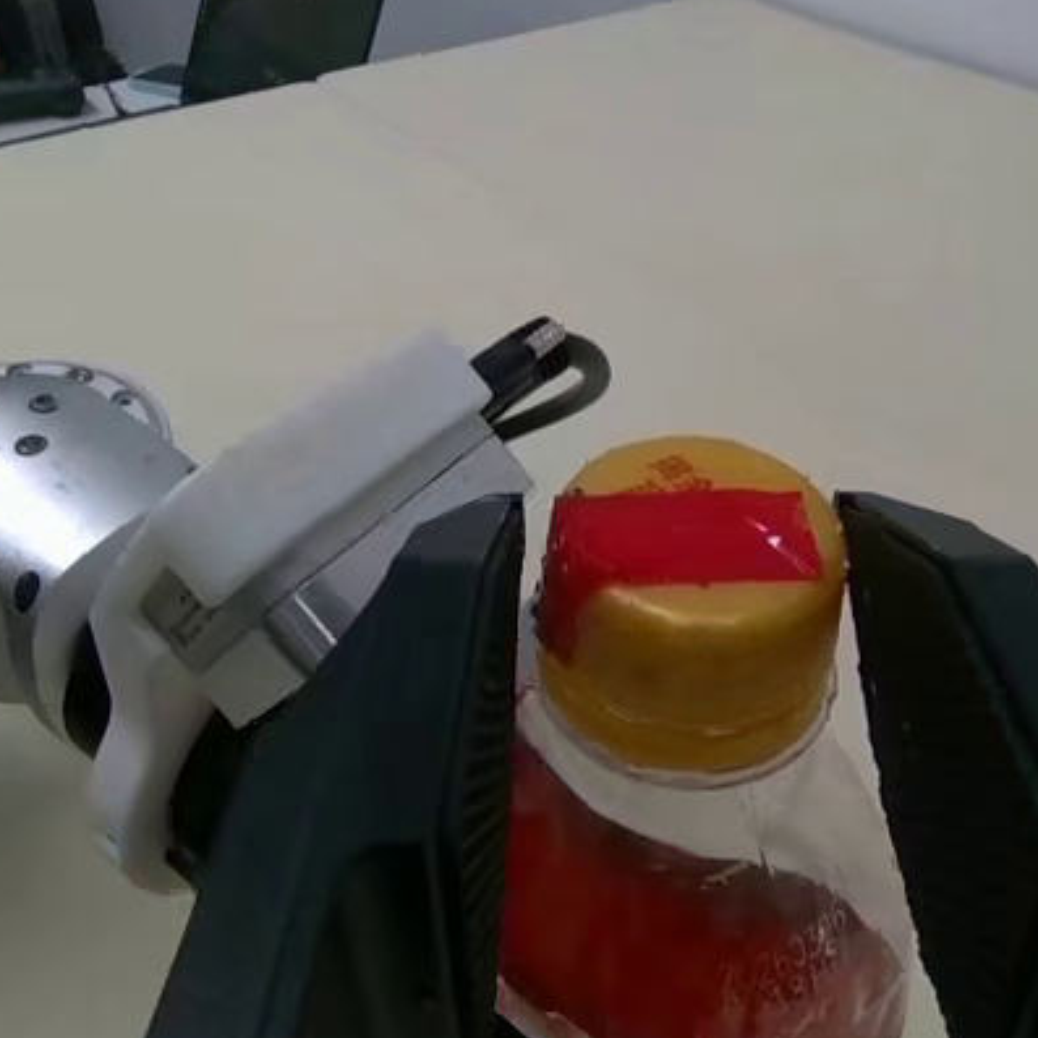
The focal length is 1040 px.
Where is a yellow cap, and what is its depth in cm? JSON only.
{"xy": [696, 675], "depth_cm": 8.1}
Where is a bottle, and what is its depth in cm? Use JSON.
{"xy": [707, 905], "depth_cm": 9.3}
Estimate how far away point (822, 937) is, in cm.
9.7
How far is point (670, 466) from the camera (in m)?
0.10
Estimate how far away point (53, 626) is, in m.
0.17
